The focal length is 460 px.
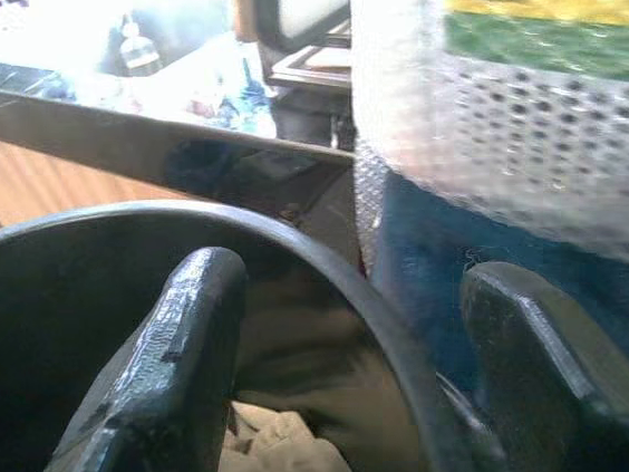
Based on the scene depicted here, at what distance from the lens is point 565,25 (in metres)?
0.126

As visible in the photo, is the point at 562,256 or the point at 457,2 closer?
the point at 457,2

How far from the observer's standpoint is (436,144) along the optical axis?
7.43 inches

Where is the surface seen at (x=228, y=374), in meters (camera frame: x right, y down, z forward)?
(-0.016, 0.026, 0.085)

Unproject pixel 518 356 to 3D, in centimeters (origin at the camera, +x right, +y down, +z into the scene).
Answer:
(3.4, 2.0, 7.7)

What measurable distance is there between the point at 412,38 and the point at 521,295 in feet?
0.384

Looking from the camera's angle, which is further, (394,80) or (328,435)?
(328,435)

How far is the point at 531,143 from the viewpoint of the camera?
0.524ft

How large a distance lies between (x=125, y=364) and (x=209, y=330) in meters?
0.013

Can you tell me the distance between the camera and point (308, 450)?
24.1 centimetres

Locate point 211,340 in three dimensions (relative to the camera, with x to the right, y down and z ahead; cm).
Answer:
(-1.6, 1.6, 7.1)

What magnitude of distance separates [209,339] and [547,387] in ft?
0.168

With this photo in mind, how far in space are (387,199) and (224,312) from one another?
20.0 cm

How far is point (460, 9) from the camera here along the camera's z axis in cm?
14.2

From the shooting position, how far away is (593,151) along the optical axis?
0.147 meters

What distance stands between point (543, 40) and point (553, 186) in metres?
0.055

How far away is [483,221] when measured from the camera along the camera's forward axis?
200 mm

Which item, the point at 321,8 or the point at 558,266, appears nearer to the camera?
the point at 558,266

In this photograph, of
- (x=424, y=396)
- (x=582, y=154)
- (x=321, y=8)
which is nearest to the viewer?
(x=424, y=396)

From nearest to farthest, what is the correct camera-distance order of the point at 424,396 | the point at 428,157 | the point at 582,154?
1. the point at 424,396
2. the point at 582,154
3. the point at 428,157

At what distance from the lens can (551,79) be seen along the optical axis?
0.458ft

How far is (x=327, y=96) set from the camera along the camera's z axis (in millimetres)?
419

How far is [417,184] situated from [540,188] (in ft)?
0.205
